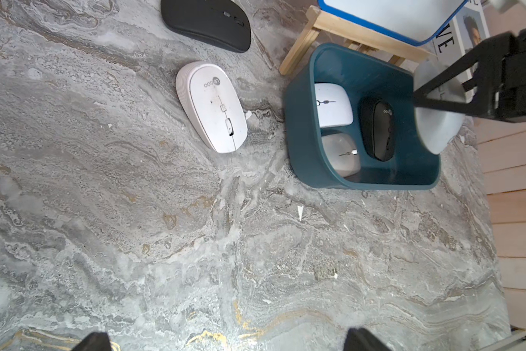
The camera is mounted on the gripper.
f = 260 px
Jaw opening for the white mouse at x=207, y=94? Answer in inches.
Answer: Somewhere near 2.3 in.
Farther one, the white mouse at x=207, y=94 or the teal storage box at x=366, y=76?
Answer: The teal storage box, it's more distant.
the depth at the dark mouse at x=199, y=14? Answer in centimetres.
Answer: That's 28.7 cm.
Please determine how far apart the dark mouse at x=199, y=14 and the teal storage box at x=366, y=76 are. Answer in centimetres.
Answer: Around 24.1 cm.
